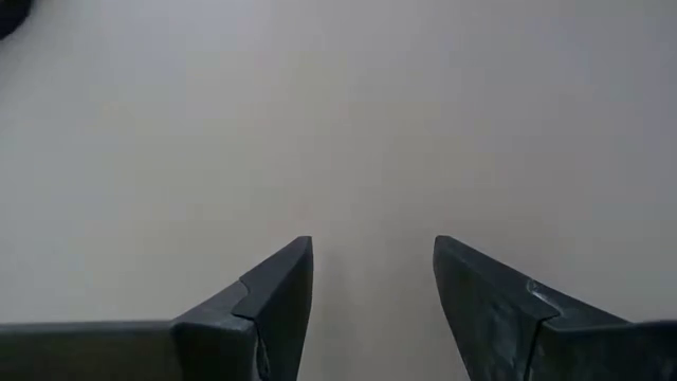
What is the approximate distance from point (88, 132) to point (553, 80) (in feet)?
0.743

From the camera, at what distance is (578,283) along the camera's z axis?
0.130m

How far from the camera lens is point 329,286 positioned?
13.1 cm

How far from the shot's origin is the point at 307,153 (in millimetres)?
154

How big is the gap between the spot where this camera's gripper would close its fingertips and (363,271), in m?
0.026

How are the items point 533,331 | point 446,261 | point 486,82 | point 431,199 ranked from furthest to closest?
point 486,82, point 431,199, point 446,261, point 533,331

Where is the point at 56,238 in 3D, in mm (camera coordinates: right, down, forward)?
(-118, 18, 140)

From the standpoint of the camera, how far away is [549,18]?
185mm

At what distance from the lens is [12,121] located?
6.41 inches

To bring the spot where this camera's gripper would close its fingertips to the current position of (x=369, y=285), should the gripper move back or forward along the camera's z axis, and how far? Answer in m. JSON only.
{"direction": "forward", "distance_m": 0.022}

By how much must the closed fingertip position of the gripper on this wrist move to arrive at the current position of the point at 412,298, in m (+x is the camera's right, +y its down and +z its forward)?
(0.016, 0.021, 0.020)

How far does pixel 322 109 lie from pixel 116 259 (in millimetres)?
108

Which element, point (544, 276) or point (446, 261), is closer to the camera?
point (446, 261)

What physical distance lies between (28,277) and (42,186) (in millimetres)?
40

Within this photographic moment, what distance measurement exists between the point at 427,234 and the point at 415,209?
0.039 ft

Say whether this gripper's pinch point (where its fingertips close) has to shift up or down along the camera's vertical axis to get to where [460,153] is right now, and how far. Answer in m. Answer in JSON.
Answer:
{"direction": "up", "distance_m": 0.037}

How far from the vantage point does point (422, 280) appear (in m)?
0.132

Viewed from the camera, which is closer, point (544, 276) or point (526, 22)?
point (544, 276)

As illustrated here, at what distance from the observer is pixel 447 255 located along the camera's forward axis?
0.304 ft

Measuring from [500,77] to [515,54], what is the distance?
0.018 m

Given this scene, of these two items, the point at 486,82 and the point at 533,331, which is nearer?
the point at 533,331

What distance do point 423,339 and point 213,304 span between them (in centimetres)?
8.6

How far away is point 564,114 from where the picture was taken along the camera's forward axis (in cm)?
16.1

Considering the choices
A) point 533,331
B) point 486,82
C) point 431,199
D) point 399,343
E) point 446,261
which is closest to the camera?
point 533,331

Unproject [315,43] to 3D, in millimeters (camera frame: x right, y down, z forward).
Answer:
(-14, -79, 180)

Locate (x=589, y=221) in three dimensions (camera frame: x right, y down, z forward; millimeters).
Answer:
(102, 11, 140)

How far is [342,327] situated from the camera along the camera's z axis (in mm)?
126
